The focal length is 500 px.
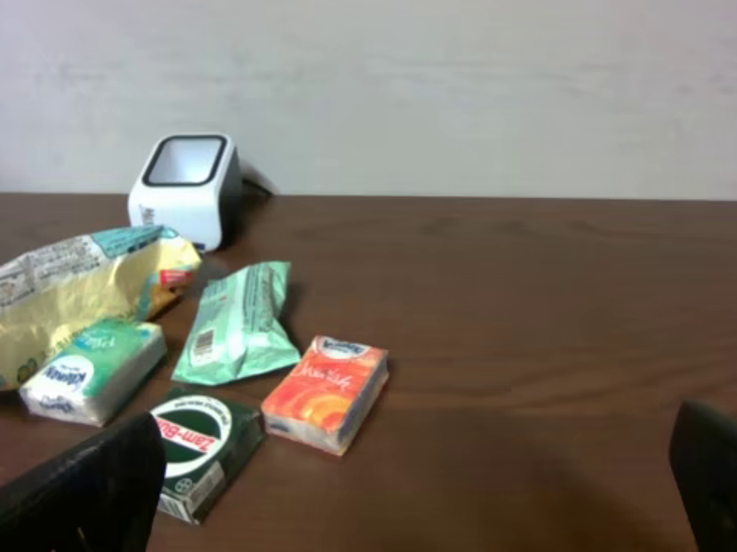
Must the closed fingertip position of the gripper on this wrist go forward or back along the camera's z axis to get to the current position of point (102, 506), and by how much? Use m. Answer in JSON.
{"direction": "back", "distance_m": 0.017}

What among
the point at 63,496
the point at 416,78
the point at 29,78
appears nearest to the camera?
the point at 63,496

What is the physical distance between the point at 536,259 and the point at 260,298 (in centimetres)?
25.8

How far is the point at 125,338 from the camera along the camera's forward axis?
1.127 ft

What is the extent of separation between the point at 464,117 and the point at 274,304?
0.32 metres

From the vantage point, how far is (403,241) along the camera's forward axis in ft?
1.67

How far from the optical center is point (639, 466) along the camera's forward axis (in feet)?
0.88

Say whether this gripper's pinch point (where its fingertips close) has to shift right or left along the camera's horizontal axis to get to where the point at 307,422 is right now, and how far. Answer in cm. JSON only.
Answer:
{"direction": "left", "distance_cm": 4.1}

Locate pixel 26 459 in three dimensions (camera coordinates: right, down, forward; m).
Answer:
(-0.198, 0.107, 0.305)

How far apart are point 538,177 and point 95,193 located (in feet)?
1.80

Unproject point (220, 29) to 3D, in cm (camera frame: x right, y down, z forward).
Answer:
(-15.4, -25.9, 53.3)

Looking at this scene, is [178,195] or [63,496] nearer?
[63,496]

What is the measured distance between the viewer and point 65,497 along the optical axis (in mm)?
71

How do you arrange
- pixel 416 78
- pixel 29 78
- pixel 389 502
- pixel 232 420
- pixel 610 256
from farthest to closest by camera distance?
pixel 29 78
pixel 416 78
pixel 610 256
pixel 232 420
pixel 389 502

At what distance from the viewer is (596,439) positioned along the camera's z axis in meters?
0.28

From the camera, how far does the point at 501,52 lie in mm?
509

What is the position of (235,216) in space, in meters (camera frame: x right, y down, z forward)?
(-0.140, -0.063, 0.545)

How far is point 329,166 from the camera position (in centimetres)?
59.8

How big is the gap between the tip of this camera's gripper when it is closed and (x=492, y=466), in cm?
20.5

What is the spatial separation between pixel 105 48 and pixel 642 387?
61.6 centimetres

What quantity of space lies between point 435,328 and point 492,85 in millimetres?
296

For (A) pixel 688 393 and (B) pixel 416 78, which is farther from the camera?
(B) pixel 416 78

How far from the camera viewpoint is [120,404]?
0.33 meters

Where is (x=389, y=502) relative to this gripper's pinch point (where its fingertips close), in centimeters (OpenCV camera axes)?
(0.4, 8.5, 16.8)

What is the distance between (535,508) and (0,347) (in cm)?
32.7

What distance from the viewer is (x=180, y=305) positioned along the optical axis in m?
0.43

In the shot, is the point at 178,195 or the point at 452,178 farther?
the point at 452,178
